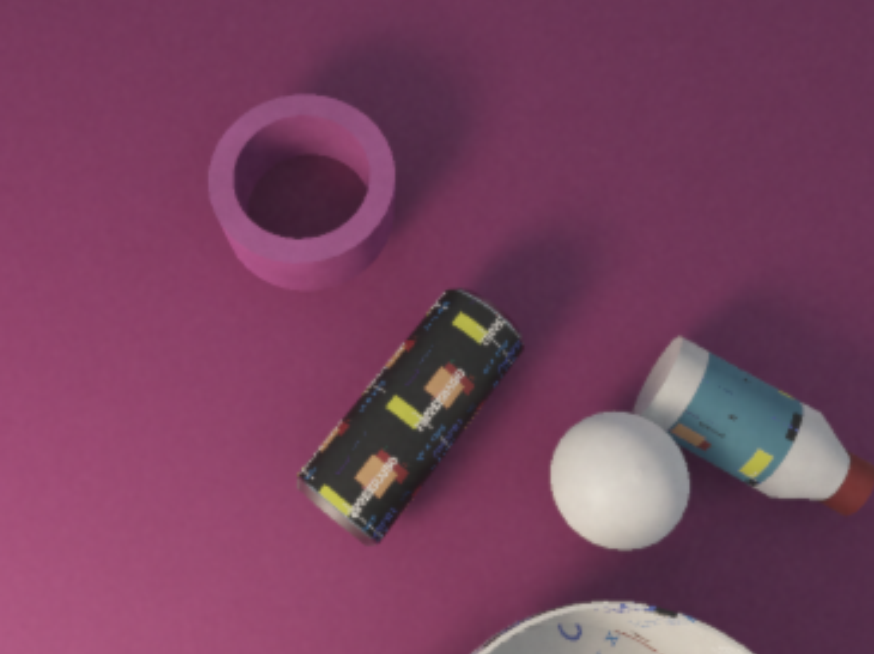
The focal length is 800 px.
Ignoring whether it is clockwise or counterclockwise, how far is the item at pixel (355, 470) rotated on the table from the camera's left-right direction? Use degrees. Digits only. 53
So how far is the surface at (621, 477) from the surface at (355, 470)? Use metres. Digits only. 0.12
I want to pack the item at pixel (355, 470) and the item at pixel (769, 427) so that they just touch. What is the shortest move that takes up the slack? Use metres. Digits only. 0.07
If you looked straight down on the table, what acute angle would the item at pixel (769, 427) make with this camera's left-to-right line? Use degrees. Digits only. 30
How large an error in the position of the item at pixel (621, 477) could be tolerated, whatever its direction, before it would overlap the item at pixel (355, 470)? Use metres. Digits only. 0.04
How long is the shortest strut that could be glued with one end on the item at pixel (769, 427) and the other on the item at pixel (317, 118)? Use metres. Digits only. 0.17
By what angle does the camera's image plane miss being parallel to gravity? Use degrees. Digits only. 74
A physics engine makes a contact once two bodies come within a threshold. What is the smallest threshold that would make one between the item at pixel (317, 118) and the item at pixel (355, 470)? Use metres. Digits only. 0.05
